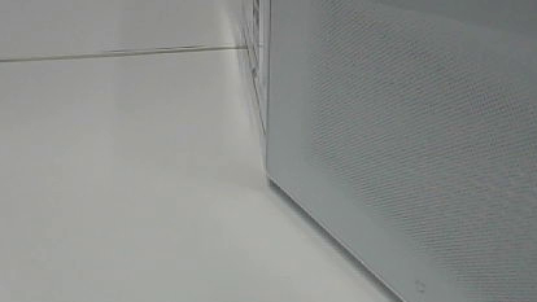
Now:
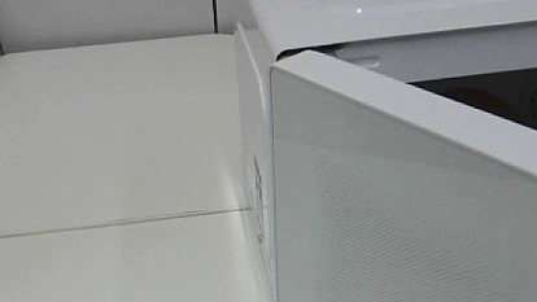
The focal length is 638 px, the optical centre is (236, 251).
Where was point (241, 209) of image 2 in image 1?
[237, 47]
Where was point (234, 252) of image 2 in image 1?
[228, 86]
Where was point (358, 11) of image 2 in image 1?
out of view
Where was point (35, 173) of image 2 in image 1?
[30, 1]
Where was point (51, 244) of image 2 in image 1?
[48, 70]
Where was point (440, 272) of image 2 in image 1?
[419, 70]
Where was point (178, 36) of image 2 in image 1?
out of view
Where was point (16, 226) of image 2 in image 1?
[12, 52]
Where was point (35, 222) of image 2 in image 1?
[32, 49]
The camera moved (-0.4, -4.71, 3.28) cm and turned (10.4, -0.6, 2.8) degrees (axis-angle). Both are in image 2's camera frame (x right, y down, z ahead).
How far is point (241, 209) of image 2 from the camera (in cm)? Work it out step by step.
In image 1: (237, 47)
Lens distortion: small
Without the rotation = (237, 47) rotated by (-10.4, 0.6, -2.8) degrees = (237, 169)
Parallax in y = 169 - 209 = -40 px
Pixels from centre = 169 - 251 = -82 px
Depth = (focal length · move down - pixels from centre · move ahead) / parallax = (638 · (-4.71) - (-82) · 3.28) / (-40) = (-3004.98 - (-268.96)) / (-40) = -2736.02 / (-40) = 68.4 cm
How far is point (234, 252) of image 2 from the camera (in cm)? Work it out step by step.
In image 1: (228, 86)
Lens distortion: small
Without the rotation = (228, 86) rotated by (-10.4, 0.6, -2.8) degrees = (230, 206)
Parallax in y = 206 - 252 = -46 px
Pixels from centre = 206 - 251 = -45 px
Depth = (focal length · move down - pixels from centre · move ahead) / parallax = (638 · (-4.71) - (-45) · 3.28) / (-46) = (-3004.98 - (-147.6)) / (-46) = -2857.38 / (-46) = 62.1 cm
